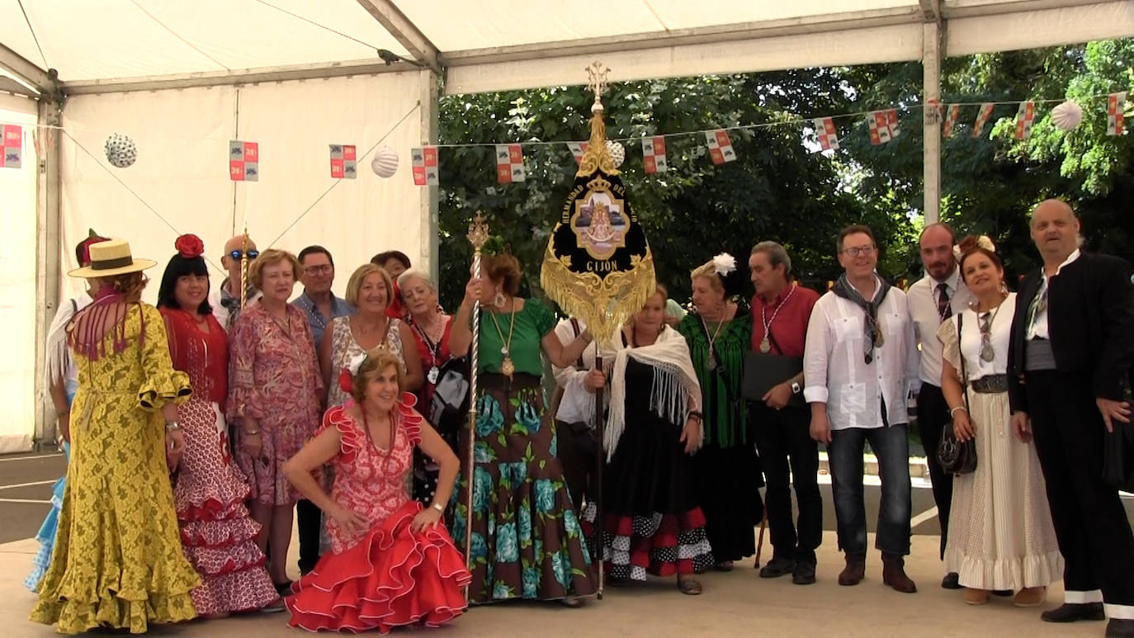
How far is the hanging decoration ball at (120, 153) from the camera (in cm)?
1033.6
